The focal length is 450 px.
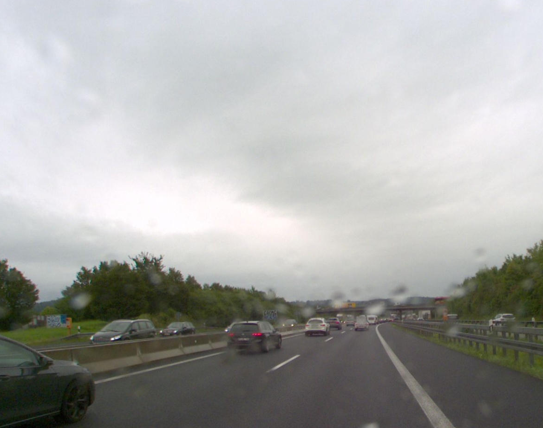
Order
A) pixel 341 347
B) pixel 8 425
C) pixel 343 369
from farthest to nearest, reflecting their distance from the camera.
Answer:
pixel 341 347
pixel 343 369
pixel 8 425

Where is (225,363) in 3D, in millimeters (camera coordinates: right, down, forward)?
(-1535, 5047, 15364)

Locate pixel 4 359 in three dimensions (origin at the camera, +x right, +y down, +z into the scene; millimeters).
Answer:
(-3280, 1845, 6126)

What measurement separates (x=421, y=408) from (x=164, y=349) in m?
13.2

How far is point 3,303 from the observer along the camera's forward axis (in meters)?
51.5

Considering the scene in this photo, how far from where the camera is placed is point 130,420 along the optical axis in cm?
689

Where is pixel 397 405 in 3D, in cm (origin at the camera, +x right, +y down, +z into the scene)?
(211, 315, 697)

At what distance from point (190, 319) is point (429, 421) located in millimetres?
74717

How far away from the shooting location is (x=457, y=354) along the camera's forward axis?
53.6 ft

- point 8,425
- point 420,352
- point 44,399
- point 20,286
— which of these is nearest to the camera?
point 8,425

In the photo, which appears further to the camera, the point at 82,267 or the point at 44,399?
the point at 82,267

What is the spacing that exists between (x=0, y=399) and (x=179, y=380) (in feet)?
19.5

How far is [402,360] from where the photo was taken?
14.5 meters

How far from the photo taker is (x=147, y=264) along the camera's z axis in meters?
70.6

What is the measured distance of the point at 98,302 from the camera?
55869 millimetres

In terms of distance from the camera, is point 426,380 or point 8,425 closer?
point 8,425

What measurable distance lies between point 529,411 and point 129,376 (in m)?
10.4

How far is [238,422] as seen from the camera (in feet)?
21.1

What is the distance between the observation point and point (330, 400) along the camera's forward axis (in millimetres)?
7742

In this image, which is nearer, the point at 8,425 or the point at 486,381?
the point at 8,425

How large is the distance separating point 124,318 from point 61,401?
51518 millimetres

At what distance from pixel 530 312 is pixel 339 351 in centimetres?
4619

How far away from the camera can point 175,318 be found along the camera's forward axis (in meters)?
73.1
